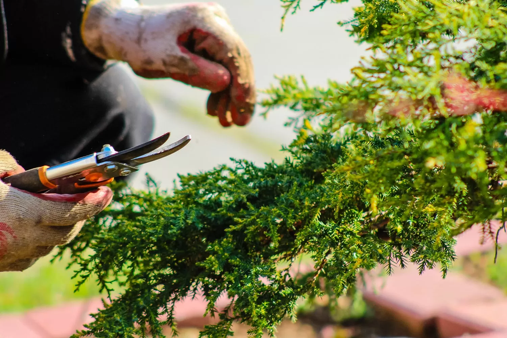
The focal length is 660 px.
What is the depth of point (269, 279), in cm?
58.7
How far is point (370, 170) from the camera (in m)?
0.472
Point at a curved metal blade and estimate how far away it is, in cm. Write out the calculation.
Location: (137, 150)
Opposite edges: (99, 163), (170, 134)
Span in the image = sqrt((170 - 99)**2 + (163 - 134)**2) = 77 px
Physical span ~ 6.8 cm
Distance = focal length * physical span / span in the image = 660 * 6.8 / 77 = 58.3 cm
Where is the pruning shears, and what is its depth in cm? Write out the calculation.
Location: (94, 167)
Opposite edges: (5, 182), (189, 140)
Span in the image = sqrt((189 - 5)**2 + (182 - 140)**2) = 189 px
Physical span ~ 16.6 cm
Distance = focal length * physical span / span in the image = 660 * 16.6 / 189 = 58.0 cm
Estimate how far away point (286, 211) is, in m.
0.588
